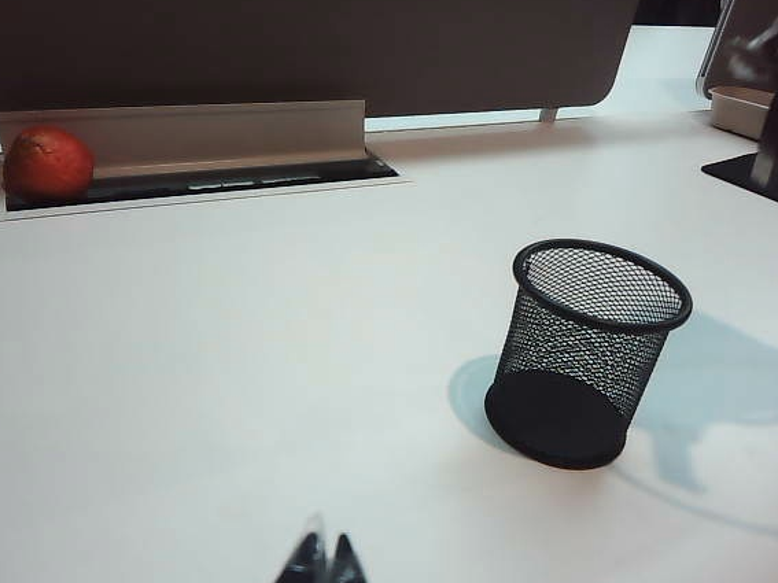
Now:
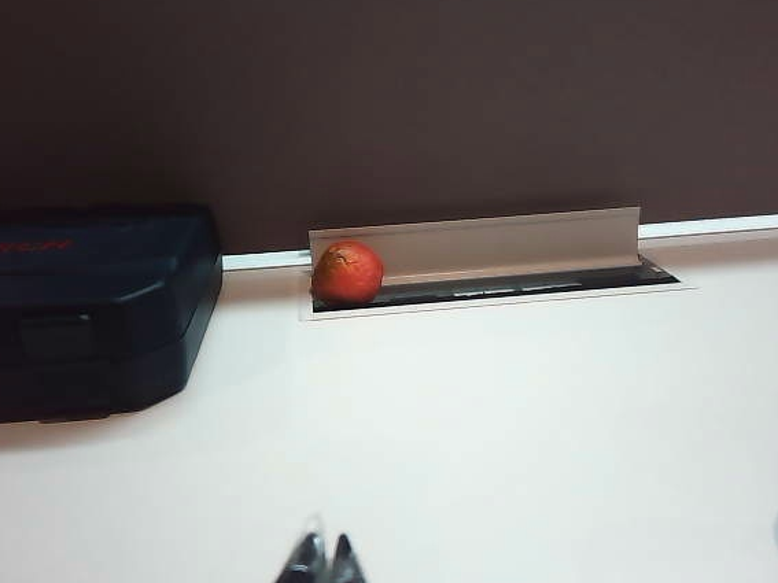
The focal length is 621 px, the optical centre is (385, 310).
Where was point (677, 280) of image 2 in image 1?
[398, 174]
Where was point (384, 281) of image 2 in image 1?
[96, 174]
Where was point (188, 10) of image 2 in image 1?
out of view
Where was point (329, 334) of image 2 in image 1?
[27, 237]
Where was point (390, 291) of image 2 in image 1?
[104, 185]
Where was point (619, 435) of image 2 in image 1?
[333, 322]
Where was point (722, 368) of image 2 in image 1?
[425, 254]
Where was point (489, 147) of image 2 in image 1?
[208, 24]
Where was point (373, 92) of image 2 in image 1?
out of view
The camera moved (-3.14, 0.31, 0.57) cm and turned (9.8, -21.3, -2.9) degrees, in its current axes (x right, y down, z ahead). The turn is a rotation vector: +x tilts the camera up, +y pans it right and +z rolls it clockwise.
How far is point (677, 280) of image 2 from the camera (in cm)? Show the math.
Match in image 1: (398, 174)
Lens distortion: small
With the camera's turn undone = (398, 174) rotated by (-9.8, 21.3, 2.9) degrees = (644, 284)
Disparity in x = 644 - 677 = -33 px
Pixels from centre = 644 - 385 = 259 px
Depth = (focal length × move right - pixels from centre × move ahead) / disparity = (621 × (-3.14) - 259 × 0.57) / (-33) = (-1949.94 - 147.63) / (-33) = -2097.57 / (-33) = 63.6 cm
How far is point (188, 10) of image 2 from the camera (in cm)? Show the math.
Match in image 1: out of view, so can't triangulate
Estimated depth ≈ 59.0 cm
